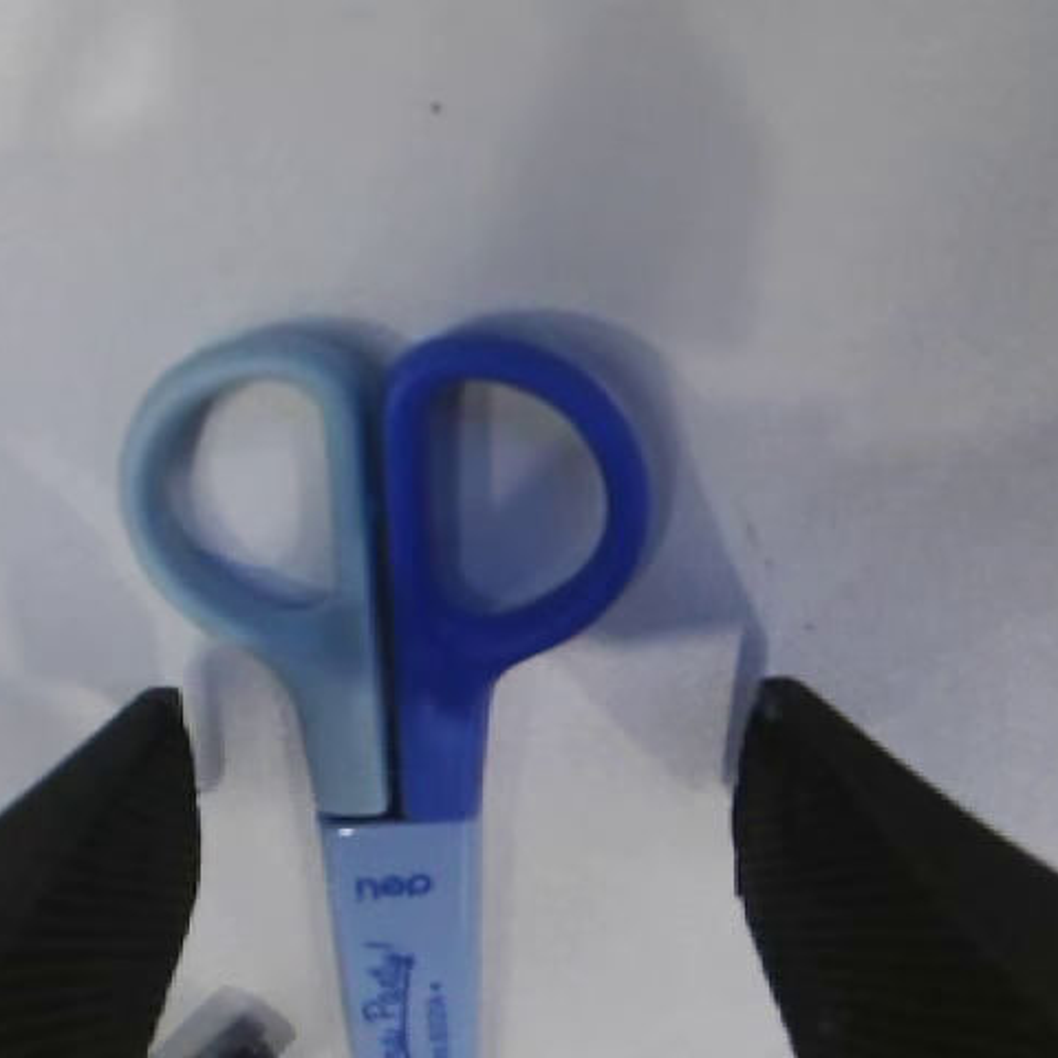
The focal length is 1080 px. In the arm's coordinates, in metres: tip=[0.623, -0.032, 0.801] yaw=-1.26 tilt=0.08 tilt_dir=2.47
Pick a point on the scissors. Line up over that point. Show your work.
Scissors: pixel (389, 666)
Where the gripper would land: (459, 715)
Gap right in the picture ~ -0.007 m
Gap up in the picture ~ 0.011 m
Picture right, in the arm's axes = (cos(yaw), sin(yaw)) = (cos(-1.26), sin(-1.26)) = (0.306, -0.952)
Picture up, in the arm's axes = (-sin(yaw), cos(yaw)) = (0.952, 0.306)
Move = gap right * picture right + gap up * picture up = -0.007 * (0.306, -0.952) + 0.011 * (0.952, 0.306) = (0.008, 0.010) m
New position = tip + move = (0.623, -0.032) + (0.008, 0.010) = (0.631, -0.022) m
Distance to move = sqrt(0.008**2 + 0.010**2) = 0.013 m
Already lined up (within 0.02 m)? 0.013 < 0.02, so yes
